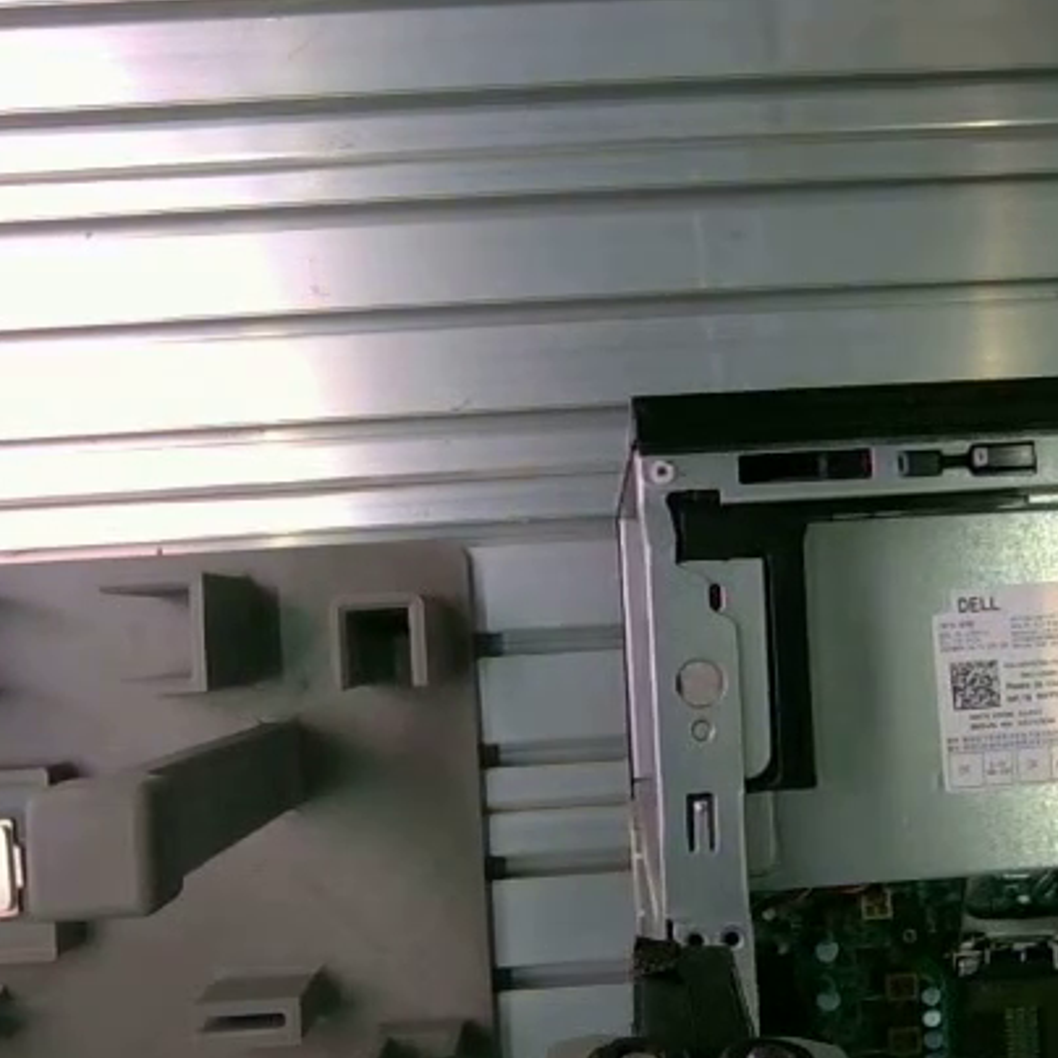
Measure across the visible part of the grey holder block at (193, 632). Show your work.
Real span: about 3.7 cm
Edge pixels: (186, 579), (202, 693)
Span in the image = sqrt((202 - 186)^2 + (693 - 579)^2) = 115 px
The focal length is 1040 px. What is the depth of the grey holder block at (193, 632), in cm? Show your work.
Distance from the camera = focal length * real span / span in the image = 1040 * 3.7 / 115 = 33.5 cm
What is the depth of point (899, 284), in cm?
38.1
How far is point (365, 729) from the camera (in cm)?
36.5
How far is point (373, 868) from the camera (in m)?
0.364
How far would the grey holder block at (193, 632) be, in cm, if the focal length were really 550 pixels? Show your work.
Distance from the camera = focal length * real span / span in the image = 550 * 3.7 / 115 = 17.7 cm
